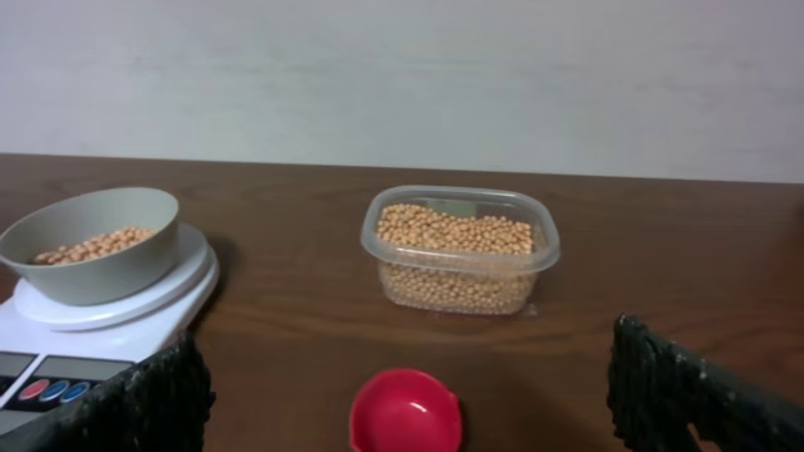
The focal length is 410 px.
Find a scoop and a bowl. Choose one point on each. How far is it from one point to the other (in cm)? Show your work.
Scoop: at (406, 413), depth ≈ 25.6 cm
Bowl: at (93, 281), depth ≈ 28.3 cm
Gap across the image ≈ 23.2 cm
Depth gap = 28.3 - 25.6 = 2.7 cm
Total distance = sqrt(gap across the image^2 + depth gap^2) = sqrt(23.2^2 + 2.7^2) = 23.4 cm
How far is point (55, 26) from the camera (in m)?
0.559
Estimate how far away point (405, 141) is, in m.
0.607
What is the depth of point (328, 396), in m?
0.283
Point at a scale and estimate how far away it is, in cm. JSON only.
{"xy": [68, 344], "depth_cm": 29.2}
